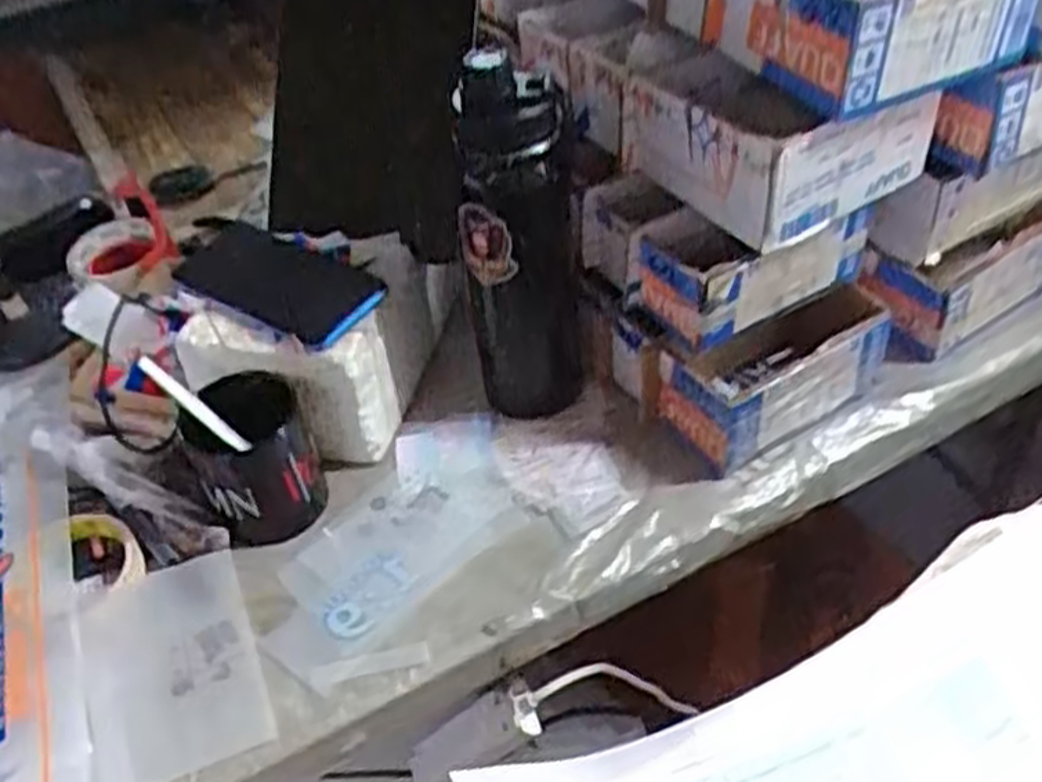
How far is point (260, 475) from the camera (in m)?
0.660
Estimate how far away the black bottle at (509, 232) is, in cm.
70.1
